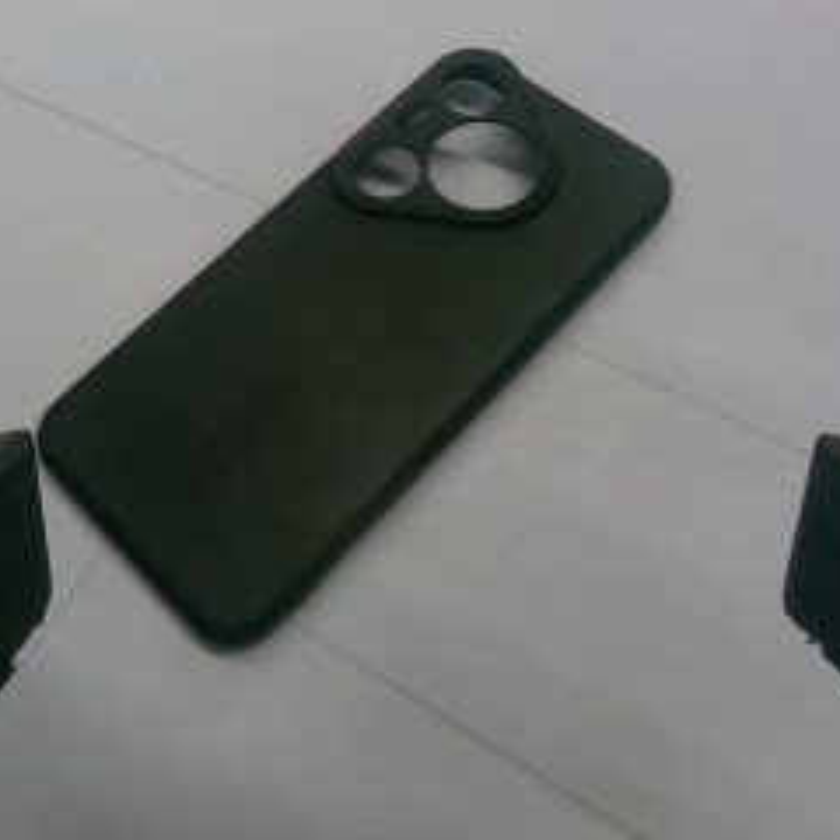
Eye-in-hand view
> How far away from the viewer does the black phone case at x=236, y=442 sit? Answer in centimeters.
Roughly 18 centimeters
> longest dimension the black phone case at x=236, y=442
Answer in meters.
Roughly 0.16 meters
